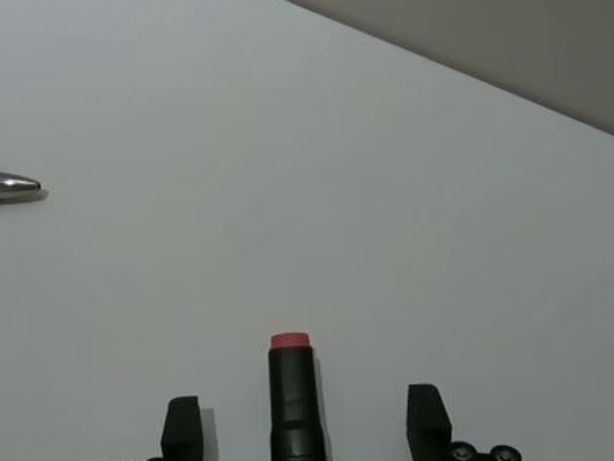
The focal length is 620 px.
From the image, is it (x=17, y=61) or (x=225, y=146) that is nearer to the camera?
(x=225, y=146)

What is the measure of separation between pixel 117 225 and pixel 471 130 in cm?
14.3

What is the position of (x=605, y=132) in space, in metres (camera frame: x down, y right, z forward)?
(-0.040, 0.121, 0.252)

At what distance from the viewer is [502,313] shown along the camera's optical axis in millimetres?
208

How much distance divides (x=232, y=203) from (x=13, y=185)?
0.080 m

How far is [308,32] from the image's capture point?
27.9 centimetres

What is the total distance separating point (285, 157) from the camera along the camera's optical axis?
0.800 ft

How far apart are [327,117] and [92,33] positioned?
121 mm

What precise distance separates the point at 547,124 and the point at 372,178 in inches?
2.97

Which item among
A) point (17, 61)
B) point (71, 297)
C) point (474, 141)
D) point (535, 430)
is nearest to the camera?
point (535, 430)

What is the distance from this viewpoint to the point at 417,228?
22.6 cm

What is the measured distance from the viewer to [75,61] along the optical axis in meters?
0.274

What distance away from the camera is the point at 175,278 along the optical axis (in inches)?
8.50

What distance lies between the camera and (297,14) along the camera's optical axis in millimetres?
285

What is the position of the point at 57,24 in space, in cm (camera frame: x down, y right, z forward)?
(-9.8, -11.8, 28.7)

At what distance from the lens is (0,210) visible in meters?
0.231

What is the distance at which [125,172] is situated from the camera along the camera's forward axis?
0.789ft

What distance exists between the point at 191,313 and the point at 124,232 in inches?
1.69

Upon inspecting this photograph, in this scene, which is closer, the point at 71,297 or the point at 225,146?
the point at 71,297

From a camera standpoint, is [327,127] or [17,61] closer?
[327,127]

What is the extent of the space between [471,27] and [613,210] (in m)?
0.091

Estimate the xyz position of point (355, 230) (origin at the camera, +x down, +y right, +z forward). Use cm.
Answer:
(0.0, 1.7, 22.6)

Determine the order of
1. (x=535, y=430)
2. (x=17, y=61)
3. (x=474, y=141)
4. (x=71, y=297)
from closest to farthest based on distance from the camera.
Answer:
(x=535, y=430)
(x=71, y=297)
(x=474, y=141)
(x=17, y=61)
